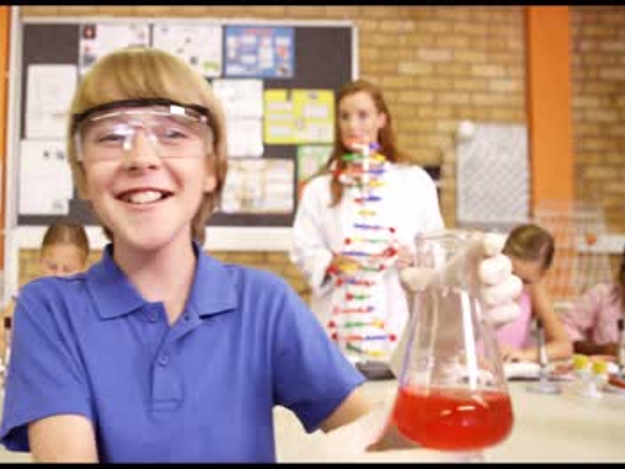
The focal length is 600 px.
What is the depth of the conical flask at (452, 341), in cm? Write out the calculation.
Opposite edges: (456, 231), (455, 452)
Actual size ~ 26.4 cm
Size in pixels = sqrt((456 - 455)**2 + (452 - 231)**2) = 221 px
Distance = focal length * actual size / size in pixels = 600 * 26.4 / 221 = 71.7 cm
